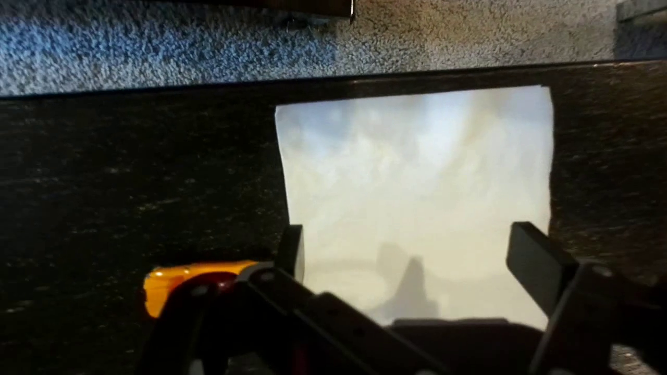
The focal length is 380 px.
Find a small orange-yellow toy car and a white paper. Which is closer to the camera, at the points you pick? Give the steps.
Small orange-yellow toy car: at (165, 277), depth ≈ 20.0 cm
White paper: at (418, 170), depth ≈ 22.7 cm
Compare the depths: 20.0 < 22.7
Closer to the camera: small orange-yellow toy car
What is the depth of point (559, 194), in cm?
24.5
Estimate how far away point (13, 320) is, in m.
0.208
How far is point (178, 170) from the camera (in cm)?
20.8
